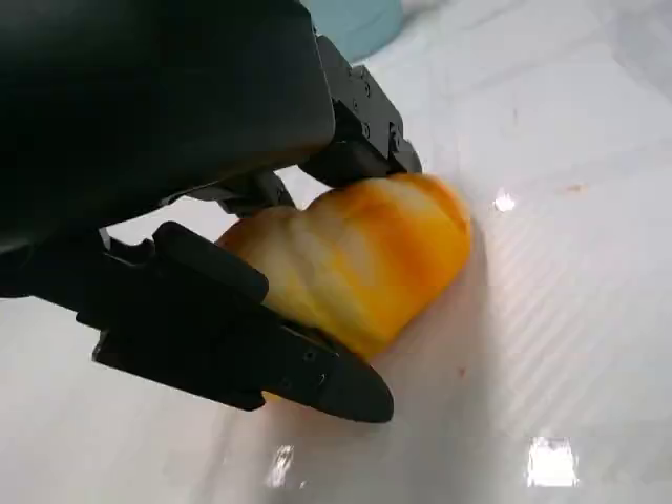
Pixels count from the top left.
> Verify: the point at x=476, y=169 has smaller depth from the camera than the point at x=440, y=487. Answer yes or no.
no
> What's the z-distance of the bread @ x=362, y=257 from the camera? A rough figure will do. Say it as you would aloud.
twelve centimetres
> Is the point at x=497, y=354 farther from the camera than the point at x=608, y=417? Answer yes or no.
yes
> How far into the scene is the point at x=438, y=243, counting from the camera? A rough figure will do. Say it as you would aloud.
thirteen centimetres
